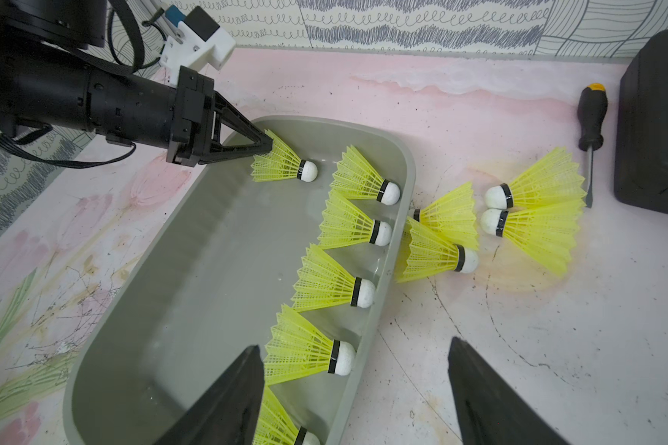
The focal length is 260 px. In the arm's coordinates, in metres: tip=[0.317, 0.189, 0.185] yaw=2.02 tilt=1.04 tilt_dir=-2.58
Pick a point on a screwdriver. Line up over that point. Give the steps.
Screwdriver: at (591, 116)
Where the gripper would land: (386, 375)
Offset right in the picture ~ 0.252 m
Offset up in the picture ~ 0.239 m
Picture right, in the arm's axes = (cos(yaw), sin(yaw)) = (cos(2.02), sin(2.02)) = (-0.434, 0.901)
Picture up, in the arm's axes = (-sin(yaw), cos(yaw)) = (-0.901, -0.434)
Move = offset right * picture right + offset up * picture up = 0.252 * (-0.434, 0.901) + 0.239 * (-0.901, -0.434) = (-0.325, 0.123) m
Goal = tip + move = (0.317, 0.189) + (-0.325, 0.123) = (-0.008, 0.312) m
Distance to move = sqrt((-0.325)**2 + 0.123**2) = 0.347 m
Already lined up (within 0.02 m)? 0.347 >= 0.02, so no
